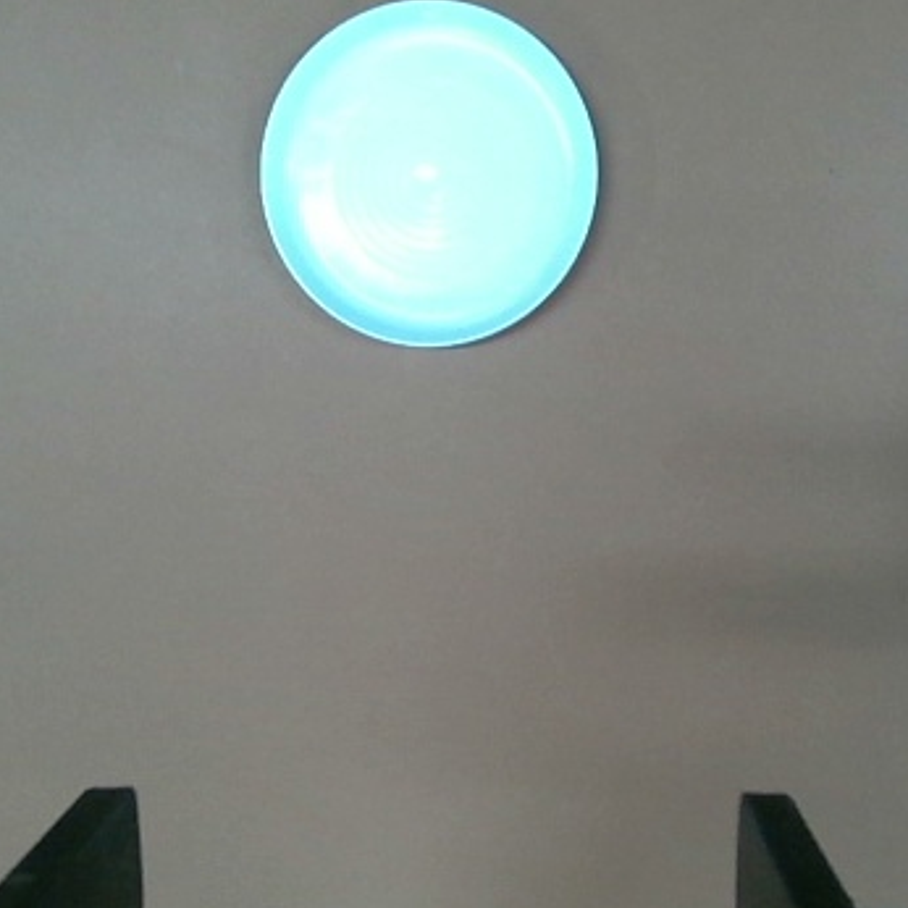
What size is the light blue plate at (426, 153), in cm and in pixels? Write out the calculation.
True span ≈ 18.5 cm
Opposite edges: (429, 1), (429, 345)
Apparent span = 345 - 1 = 344 px
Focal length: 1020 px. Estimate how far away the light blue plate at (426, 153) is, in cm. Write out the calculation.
Distance from the camera = focal length * true span / apparent span = 1020 * 18.5 / 344 = 54.9 cm
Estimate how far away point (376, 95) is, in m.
0.559
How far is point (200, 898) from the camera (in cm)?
64.5
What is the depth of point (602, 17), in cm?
55.6
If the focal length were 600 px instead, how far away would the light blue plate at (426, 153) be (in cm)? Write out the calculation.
Distance from the camera = focal length * true span / apparent span = 600 * 18.5 / 344 = 32.3 cm
